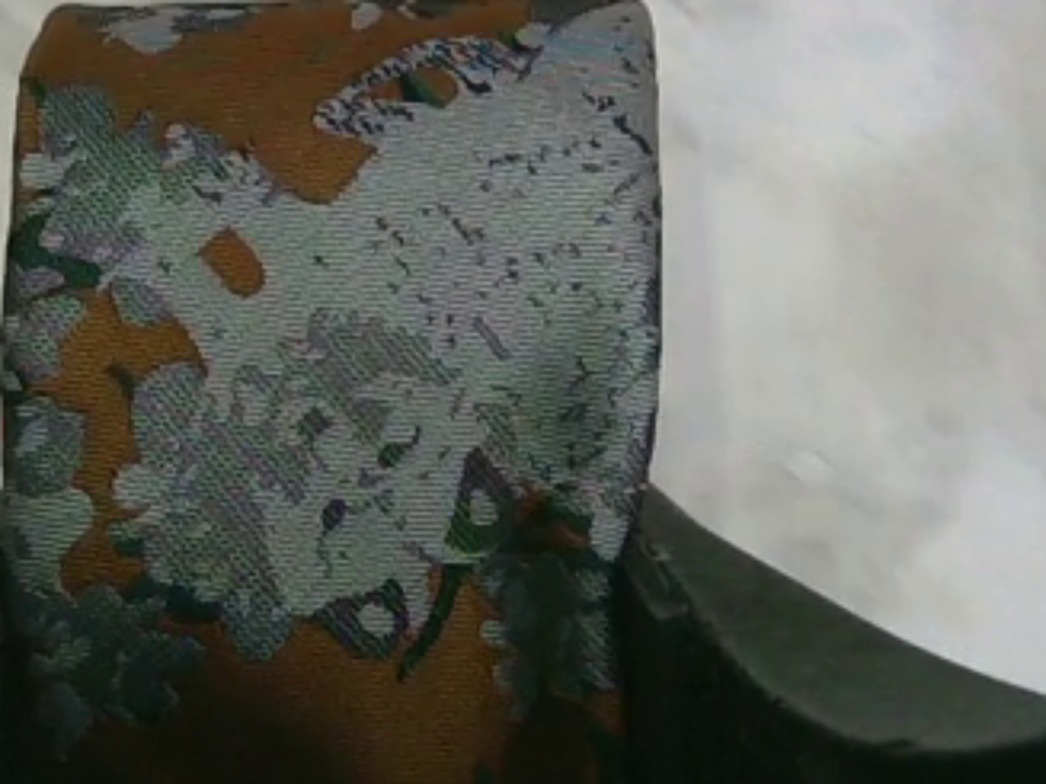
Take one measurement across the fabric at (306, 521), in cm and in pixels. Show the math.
Actual span: about 5.0 cm
Edges: (11, 521), (631, 521)
Span in pixels = 631 - 11 = 620 px
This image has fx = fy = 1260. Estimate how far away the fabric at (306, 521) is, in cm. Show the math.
Distance = focal length * actual span / span in pixels = 1260 * 5.0 / 620 = 10.2 cm
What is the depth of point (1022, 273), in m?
0.15
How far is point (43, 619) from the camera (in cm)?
9.9
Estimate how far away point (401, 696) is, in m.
0.10
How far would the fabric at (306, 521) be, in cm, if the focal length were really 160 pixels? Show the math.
Distance = focal length * actual span / span in pixels = 160 * 5.0 / 620 = 1.3 cm
